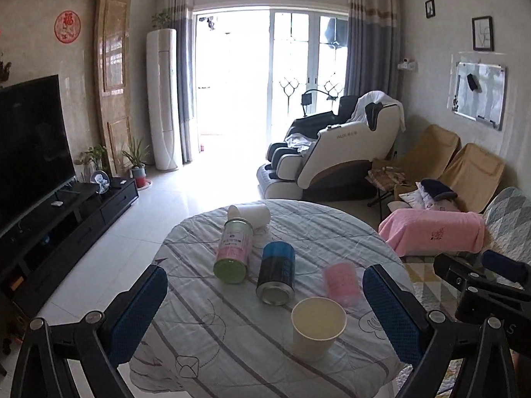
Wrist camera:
real distance the blue-and-black can at <276, 278> to the white cup at <318, 318> ... 11.4 cm
breadth of the blue-and-black can at <276, 278> ... 6.0 cm
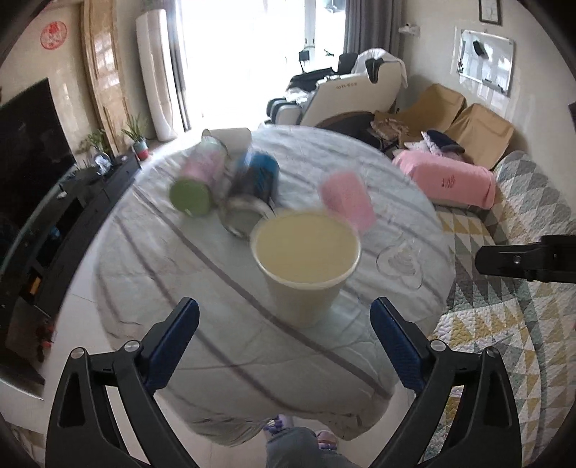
real distance the blue can at <248, 202> to the pink cup at <345, 195> ... 10.7 cm
breadth of the blue can at <248, 202> ... 5.6 cm
